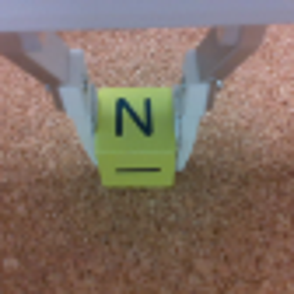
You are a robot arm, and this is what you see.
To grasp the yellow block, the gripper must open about 3.4 centimetres.
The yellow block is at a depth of 16.3 centimetres.
